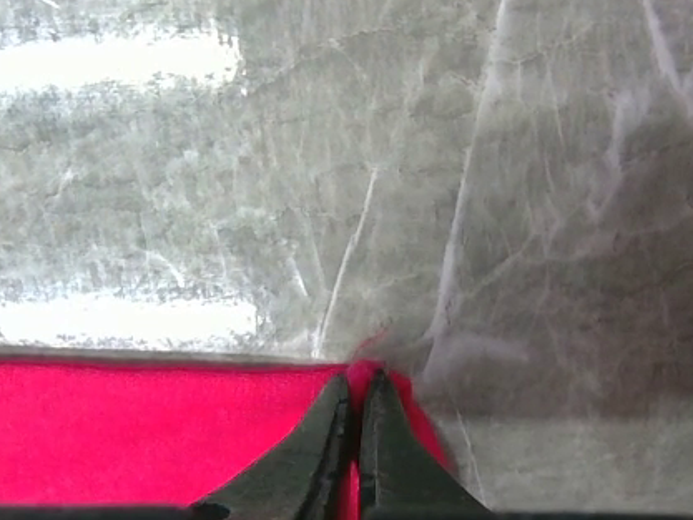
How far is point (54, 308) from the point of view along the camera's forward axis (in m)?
0.15

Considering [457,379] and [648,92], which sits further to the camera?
[457,379]

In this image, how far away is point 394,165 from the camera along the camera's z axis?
0.433 ft

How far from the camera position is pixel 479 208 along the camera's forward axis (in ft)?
0.44

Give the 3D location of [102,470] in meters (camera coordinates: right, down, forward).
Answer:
(-0.061, 0.053, 0.163)

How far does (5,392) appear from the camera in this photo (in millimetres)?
157

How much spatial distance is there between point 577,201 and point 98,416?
0.12m

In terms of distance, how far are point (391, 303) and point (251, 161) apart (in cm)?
4.1

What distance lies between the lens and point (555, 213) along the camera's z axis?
13.2 cm

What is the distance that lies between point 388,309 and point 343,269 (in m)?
0.01

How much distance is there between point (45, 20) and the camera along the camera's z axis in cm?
12.9

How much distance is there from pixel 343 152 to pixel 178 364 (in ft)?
0.20

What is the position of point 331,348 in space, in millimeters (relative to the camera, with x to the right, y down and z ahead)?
(-3, 20, 147)

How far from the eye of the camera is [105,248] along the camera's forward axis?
0.14 metres

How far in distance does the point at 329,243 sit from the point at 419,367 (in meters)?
0.04

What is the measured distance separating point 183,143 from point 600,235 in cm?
8.7

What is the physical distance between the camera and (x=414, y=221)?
0.14m

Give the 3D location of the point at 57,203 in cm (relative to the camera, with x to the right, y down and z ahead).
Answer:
(-6.0, -1.2, 14.1)

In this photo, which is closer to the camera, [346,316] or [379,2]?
[379,2]

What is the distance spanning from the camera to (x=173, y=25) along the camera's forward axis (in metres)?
0.13
